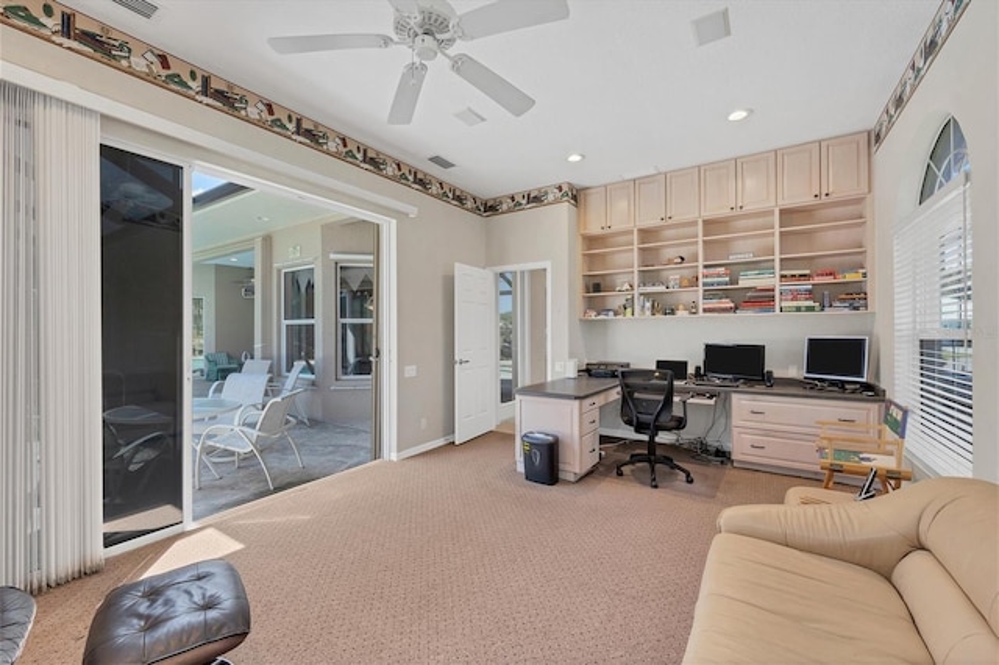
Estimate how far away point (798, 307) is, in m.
3.918
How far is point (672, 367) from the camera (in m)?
4.562
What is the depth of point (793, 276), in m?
3.998
